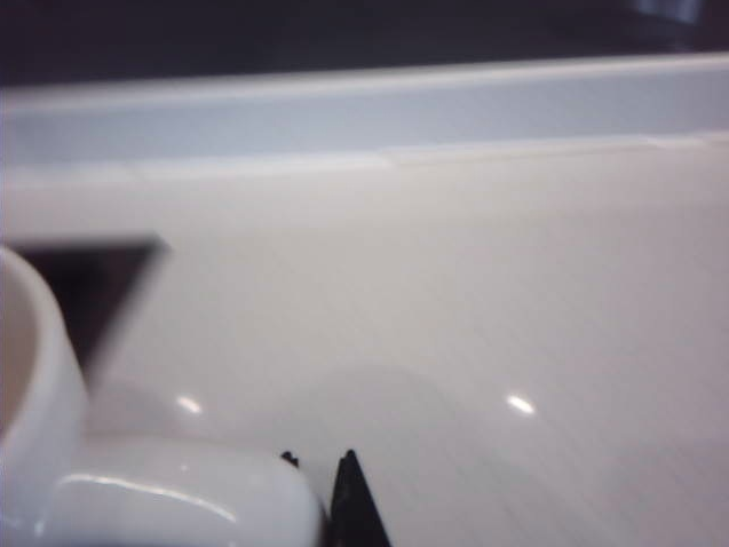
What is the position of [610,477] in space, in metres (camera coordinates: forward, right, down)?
(0.174, 0.082, 0.068)

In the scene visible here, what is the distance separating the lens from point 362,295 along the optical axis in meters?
0.266

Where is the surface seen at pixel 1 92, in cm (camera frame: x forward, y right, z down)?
(38.8, -26.9, -13.5)

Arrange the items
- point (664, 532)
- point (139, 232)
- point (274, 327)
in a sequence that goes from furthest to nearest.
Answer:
point (139, 232) → point (274, 327) → point (664, 532)

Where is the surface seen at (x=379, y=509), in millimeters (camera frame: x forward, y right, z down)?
(174, 5, 79)

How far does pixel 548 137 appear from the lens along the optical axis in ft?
1.240

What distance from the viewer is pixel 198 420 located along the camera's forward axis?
0.212 metres

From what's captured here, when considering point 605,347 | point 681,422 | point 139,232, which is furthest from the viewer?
point 139,232

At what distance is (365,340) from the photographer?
24.0 cm

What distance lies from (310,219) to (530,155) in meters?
0.173

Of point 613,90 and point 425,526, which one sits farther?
point 613,90

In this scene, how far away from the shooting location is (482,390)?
20.9 cm

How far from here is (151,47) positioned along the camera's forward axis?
37.2cm

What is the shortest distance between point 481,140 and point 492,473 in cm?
26.3

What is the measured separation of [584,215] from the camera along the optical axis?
0.310m

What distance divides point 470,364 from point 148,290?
17.7cm

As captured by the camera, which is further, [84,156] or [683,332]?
[84,156]

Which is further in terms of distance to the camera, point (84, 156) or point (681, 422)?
point (84, 156)

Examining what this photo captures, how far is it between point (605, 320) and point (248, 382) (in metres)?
0.161

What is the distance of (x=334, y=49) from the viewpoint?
14.61 inches

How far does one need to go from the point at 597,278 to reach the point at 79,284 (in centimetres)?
27.7

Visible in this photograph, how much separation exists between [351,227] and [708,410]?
8.02 inches

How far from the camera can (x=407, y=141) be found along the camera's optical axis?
383 mm
